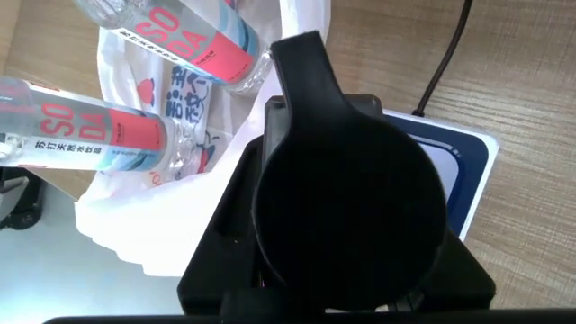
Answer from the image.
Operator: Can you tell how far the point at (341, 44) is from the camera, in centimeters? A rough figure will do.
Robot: 26 centimeters.
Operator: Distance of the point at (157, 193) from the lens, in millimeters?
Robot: Looks like 226 millimeters.
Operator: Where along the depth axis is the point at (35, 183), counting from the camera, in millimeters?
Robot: Close to 1279 millimeters.
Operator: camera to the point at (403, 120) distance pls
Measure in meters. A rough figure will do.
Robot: Depth: 0.18 meters.
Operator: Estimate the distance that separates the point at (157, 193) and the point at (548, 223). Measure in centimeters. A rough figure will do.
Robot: My estimate is 28 centimeters.
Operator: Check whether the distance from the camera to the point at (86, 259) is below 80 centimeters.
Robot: no
